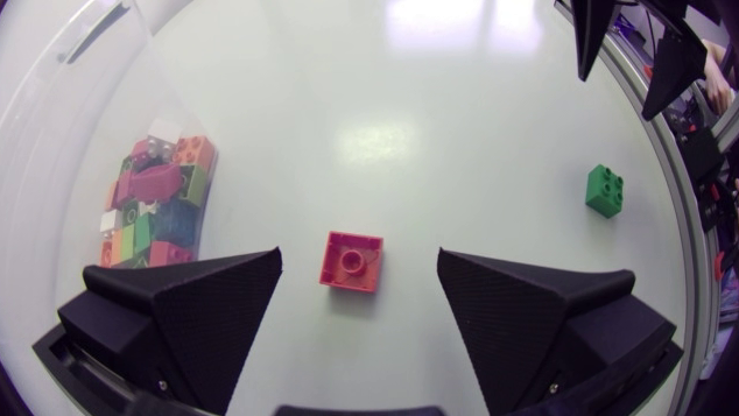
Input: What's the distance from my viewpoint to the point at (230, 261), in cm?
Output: It's about 7.4 centimeters away.
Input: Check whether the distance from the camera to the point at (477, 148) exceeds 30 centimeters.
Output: no
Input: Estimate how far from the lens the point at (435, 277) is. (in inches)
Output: 6.3 inches.
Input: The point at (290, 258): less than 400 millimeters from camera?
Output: yes
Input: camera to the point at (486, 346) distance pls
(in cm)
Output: 7.0 centimeters from the camera.
